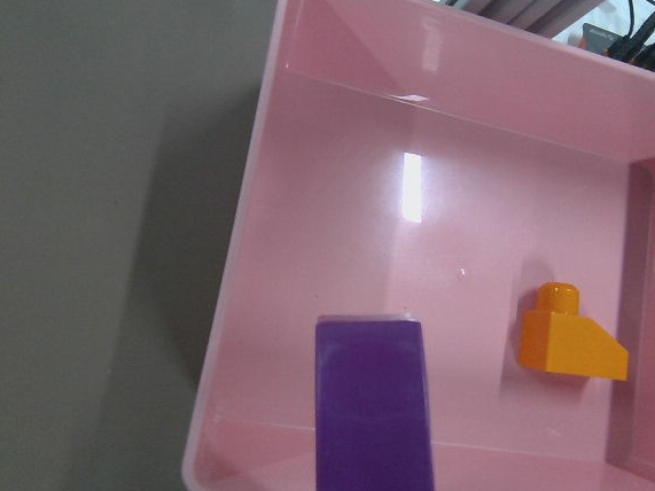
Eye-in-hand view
**Question:** What is the distance between the camera and the point at (x=445, y=98) in mm? Reply in plain English.
**Answer:** In camera coordinates, the point at (x=445, y=98) has a depth of 351mm.

**Question:** Can you tell how far the point at (x=201, y=52) is from the camera in mm? Reply in plain English.
**Answer:** The depth of the point at (x=201, y=52) is 337mm.

**Question:** Work out how far the point at (x=122, y=309) is from the camera's viewpoint. (in mm) Reply in plain English.
**Answer:** The point at (x=122, y=309) sits 313mm from the camera.

